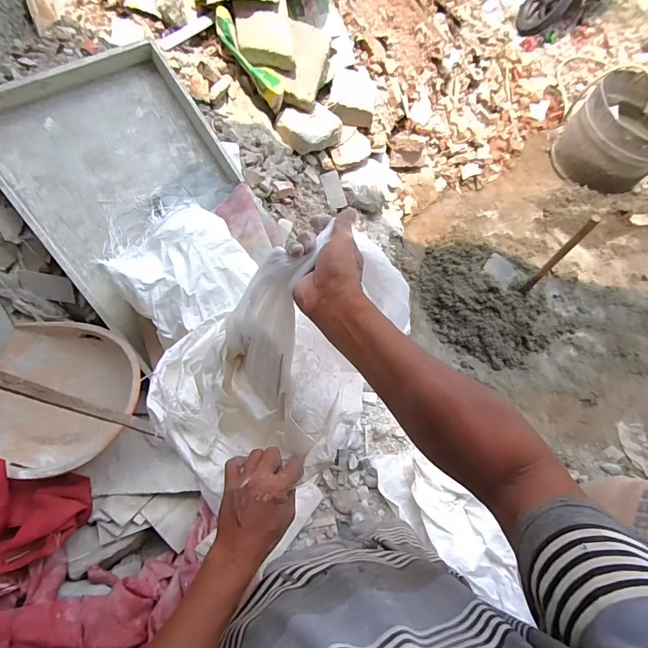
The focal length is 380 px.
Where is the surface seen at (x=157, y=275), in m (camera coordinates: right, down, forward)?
(-0.443, -0.129, 1.035)

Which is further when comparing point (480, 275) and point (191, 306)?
point (480, 275)

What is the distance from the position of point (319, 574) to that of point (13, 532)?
0.93m

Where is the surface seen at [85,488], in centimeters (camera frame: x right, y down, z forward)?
(-64.4, 44.7, 104.1)

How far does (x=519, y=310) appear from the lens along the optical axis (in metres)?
1.81

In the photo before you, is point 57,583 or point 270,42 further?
point 270,42

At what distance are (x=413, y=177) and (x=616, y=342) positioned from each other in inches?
52.25

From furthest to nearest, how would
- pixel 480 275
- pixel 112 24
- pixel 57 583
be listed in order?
pixel 480 275
pixel 112 24
pixel 57 583

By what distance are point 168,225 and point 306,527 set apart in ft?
3.34

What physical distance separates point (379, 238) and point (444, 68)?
1131 millimetres

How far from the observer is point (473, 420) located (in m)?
0.34

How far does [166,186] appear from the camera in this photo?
4.226ft

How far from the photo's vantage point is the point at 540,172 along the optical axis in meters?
2.34

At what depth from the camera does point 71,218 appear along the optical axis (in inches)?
46.64

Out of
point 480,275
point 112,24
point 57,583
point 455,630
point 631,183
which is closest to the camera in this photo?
point 455,630

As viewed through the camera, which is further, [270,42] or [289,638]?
[270,42]

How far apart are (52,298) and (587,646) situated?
145.6cm

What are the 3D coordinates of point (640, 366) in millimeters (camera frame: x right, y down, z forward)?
(1493, 200, 1783)

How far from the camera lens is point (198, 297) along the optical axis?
3.518ft

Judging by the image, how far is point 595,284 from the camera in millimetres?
2023

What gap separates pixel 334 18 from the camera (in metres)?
1.64

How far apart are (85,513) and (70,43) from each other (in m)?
1.47

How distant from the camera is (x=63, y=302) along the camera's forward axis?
1.24 m
